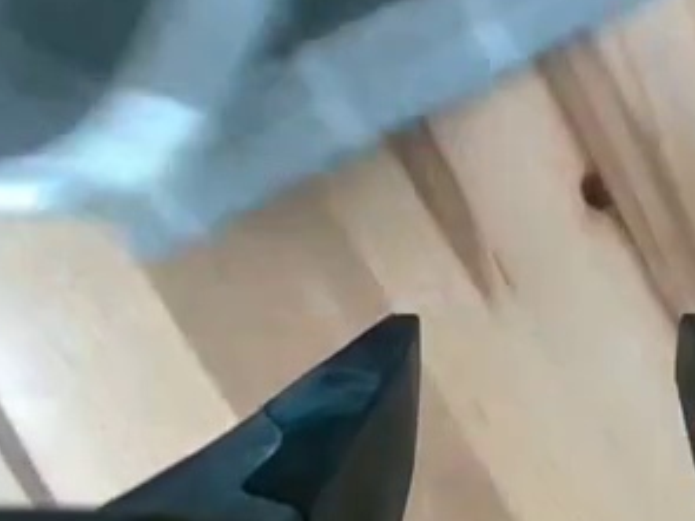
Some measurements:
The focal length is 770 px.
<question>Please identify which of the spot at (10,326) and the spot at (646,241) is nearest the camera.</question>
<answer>The spot at (646,241).</answer>
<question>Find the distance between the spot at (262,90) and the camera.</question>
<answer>15.6 cm.</answer>
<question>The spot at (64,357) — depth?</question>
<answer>18.1 cm.</answer>
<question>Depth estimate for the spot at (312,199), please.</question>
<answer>16.0 cm.</answer>
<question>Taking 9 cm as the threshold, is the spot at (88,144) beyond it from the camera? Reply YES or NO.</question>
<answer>YES.</answer>
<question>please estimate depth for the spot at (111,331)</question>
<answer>17.8 cm.</answer>
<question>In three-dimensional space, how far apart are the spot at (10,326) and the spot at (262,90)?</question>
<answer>7.7 cm.</answer>
